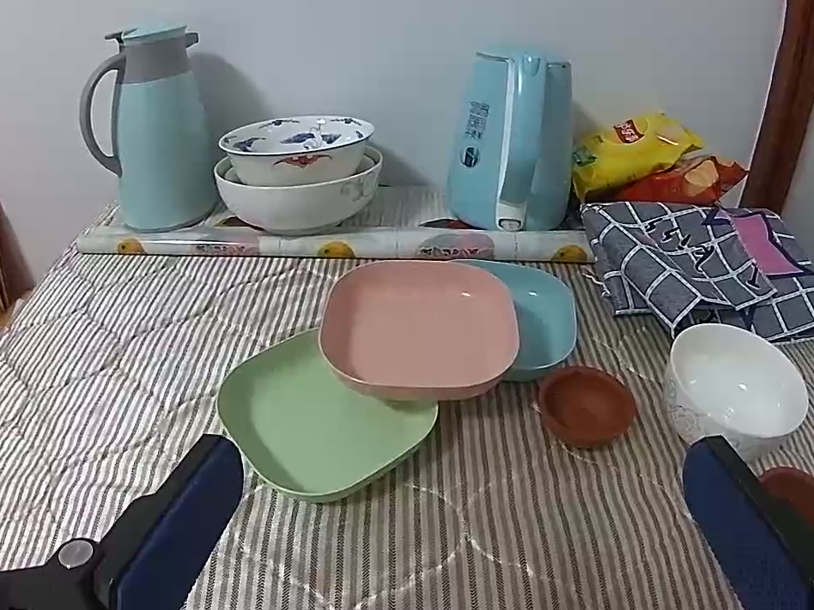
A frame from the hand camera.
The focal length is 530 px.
Q1. Which half of a non-mirrored copy of this photo contains the pale blue thermos jug at x=160, y=155, right or left?
A1. left

Q2. If the picture were rotated 90 degrees to the left, would the pale blue thermos jug at x=160, y=155 sit above or below the blue electric kettle at x=513, y=143?
A2. below

